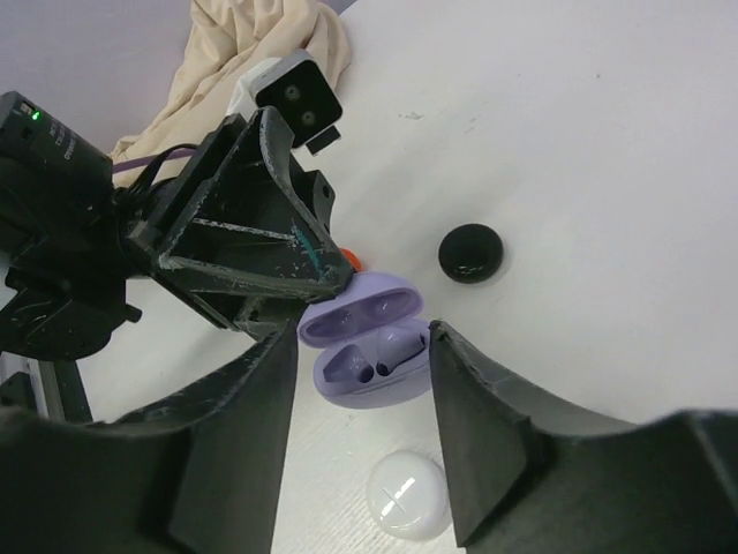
> Can you confirm the jaws are lined up with the lilac earbud at x=400, y=343 to within 0.028 metres? Yes or no?
yes
> What's the sideways correction so the jaws line up with the lilac case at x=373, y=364?
right 0.003 metres
> How far into the scene is the lilac case, counting from the camera?
about 0.159 metres
